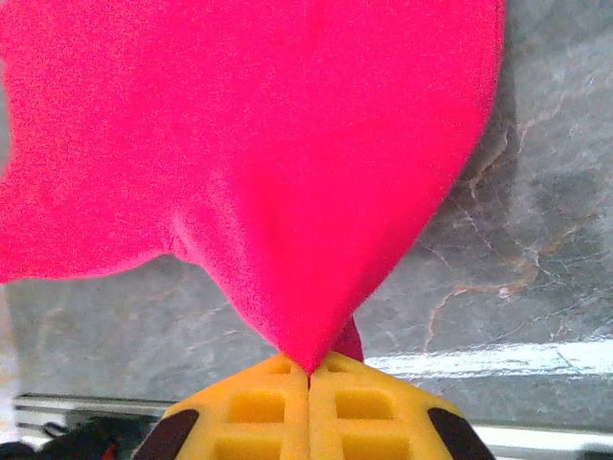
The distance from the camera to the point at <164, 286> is 39.0 centimetres.
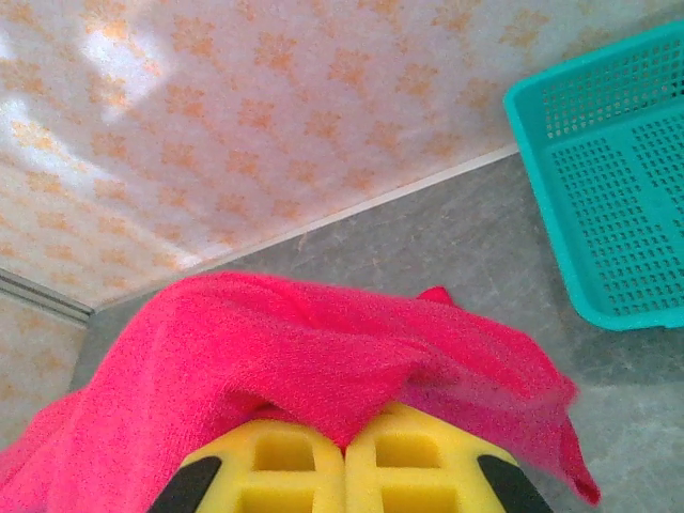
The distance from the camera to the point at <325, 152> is 64.0 centimetres.
